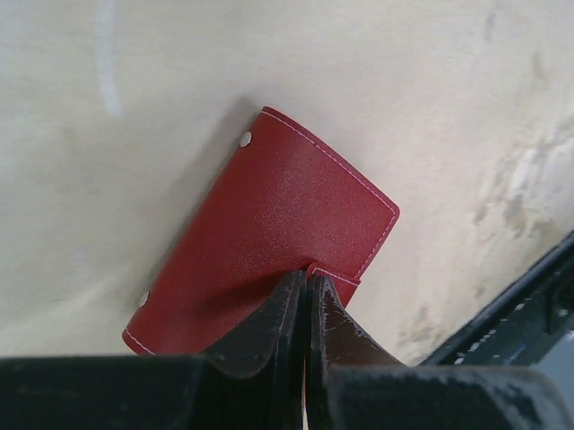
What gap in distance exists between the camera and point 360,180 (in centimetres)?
15.2

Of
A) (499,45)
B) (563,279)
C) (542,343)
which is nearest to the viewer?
(499,45)

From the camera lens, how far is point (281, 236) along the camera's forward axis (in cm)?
14.8

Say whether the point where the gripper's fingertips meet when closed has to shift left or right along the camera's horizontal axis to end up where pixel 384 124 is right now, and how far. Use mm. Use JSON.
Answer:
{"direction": "right", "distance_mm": 42}

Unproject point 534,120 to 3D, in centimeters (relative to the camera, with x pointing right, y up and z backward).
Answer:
(18.4, 7.0, -26.7)

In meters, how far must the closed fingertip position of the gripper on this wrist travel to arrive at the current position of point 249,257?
0.024

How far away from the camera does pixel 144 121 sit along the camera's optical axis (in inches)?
5.69

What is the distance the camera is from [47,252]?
14.5 cm

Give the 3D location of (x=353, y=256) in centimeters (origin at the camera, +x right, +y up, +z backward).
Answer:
(2.8, -1.7, -15.9)

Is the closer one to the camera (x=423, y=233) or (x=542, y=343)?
(x=423, y=233)

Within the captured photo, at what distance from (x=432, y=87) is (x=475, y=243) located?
13.7 centimetres

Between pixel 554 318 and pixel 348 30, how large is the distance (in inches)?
15.72

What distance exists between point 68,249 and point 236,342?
0.096 metres

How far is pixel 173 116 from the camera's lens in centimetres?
14.9

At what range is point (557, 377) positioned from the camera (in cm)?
49.1

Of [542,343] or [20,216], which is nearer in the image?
[20,216]

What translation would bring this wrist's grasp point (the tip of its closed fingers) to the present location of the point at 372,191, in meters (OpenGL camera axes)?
(0.026, 0.035, -0.007)

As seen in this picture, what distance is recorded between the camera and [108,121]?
13.9 cm

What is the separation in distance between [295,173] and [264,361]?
0.087 m

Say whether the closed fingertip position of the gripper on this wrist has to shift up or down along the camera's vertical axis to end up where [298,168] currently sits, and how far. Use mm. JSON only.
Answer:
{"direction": "up", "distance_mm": 42}

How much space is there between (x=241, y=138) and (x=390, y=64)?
9.1 cm

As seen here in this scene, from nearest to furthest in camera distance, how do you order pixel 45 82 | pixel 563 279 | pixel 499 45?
pixel 45 82 → pixel 499 45 → pixel 563 279

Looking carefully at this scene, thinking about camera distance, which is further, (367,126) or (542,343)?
(542,343)

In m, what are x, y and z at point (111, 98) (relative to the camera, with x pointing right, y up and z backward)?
(-0.059, 0.040, -0.137)

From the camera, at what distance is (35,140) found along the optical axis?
13.2 centimetres

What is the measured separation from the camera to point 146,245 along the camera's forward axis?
161 millimetres

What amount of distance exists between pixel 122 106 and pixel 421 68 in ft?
0.479
